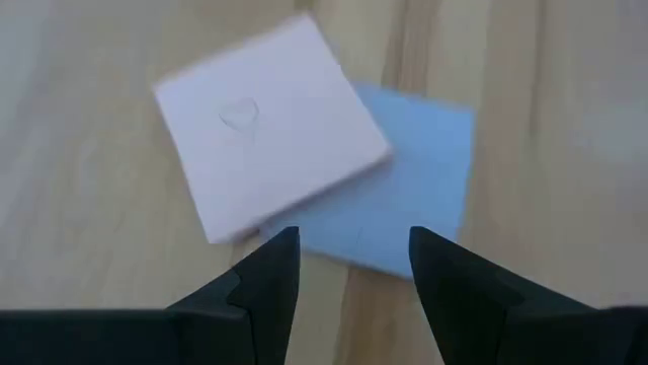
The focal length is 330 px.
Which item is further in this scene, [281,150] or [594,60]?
[594,60]

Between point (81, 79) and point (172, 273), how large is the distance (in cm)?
10.1

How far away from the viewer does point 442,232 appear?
13.7cm

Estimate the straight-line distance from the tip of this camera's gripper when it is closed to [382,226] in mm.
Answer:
30

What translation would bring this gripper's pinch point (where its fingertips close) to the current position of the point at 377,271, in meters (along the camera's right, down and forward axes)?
(0.011, 0.016, 0.024)

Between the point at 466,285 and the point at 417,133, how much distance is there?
8.9 centimetres

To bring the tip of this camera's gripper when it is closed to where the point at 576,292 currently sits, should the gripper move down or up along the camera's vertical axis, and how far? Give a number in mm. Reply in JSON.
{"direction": "down", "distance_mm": 25}

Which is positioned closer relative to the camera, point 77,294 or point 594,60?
point 77,294

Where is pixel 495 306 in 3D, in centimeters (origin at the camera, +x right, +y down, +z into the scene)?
(3.2, 2.3, 6.1)

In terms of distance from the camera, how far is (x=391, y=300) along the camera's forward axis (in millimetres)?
131

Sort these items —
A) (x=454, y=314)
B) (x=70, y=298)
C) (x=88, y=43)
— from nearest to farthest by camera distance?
(x=454, y=314), (x=70, y=298), (x=88, y=43)

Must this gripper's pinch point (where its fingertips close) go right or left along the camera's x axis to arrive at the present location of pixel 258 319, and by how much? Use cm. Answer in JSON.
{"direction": "left", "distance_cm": 2.3}

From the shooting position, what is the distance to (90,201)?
0.450ft

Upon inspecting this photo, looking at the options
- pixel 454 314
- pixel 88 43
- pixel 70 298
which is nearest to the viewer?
pixel 454 314

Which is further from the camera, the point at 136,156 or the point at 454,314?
the point at 136,156

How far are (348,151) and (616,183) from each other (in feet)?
0.41

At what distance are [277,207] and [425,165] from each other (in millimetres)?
67

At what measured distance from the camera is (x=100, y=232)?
0.13 metres

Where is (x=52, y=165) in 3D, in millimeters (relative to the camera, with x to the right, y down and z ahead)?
(-119, -9, 141)

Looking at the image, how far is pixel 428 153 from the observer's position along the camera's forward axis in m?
0.15

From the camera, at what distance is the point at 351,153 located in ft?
0.42

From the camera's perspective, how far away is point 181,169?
14.2 centimetres

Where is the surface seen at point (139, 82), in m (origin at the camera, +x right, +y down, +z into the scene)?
(-0.087, -0.048, 0.151)

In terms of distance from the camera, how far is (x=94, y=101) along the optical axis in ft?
0.49

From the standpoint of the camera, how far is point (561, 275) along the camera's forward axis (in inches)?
5.34

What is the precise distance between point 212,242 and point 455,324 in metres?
0.09

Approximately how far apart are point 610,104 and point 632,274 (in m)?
0.08
